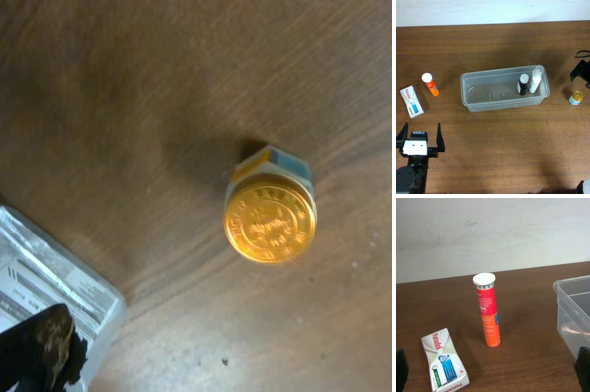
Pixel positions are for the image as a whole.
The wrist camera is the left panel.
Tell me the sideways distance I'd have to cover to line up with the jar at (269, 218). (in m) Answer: right by 0.011
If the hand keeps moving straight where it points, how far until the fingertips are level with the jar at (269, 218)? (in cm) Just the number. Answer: 5.9
